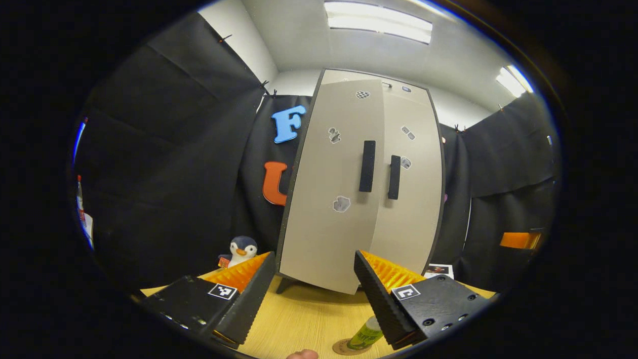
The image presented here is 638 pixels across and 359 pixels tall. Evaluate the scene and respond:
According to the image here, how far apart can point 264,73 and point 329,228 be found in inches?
96.03

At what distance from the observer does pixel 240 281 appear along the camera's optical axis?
80 millimetres

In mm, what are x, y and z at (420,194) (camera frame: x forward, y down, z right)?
(448, 54, 326)

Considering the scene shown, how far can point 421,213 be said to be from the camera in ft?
1.43

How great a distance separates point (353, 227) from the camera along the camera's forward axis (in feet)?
1.31

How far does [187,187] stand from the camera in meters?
0.60

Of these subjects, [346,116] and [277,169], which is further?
[277,169]

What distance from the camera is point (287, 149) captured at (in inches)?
44.69

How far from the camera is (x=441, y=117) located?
4.081 ft

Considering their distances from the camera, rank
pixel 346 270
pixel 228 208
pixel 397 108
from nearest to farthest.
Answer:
pixel 346 270, pixel 397 108, pixel 228 208

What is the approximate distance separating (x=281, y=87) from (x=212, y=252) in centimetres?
243.1

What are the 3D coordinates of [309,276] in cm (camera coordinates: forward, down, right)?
(41.0, 33.3, -2.9)

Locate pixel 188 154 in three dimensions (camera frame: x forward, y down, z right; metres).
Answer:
(0.599, -0.146, -0.642)

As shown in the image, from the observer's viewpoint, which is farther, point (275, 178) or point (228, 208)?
point (275, 178)

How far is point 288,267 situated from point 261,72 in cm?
245.3

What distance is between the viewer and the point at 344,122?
47.8cm

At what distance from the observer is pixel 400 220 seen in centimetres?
43.7

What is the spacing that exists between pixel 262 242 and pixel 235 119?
0.98 m

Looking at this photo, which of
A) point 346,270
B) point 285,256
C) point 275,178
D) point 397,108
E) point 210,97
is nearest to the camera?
point 346,270

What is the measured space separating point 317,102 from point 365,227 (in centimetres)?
51.3

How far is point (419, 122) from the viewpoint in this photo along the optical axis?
1.635 feet

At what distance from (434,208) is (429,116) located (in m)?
0.42
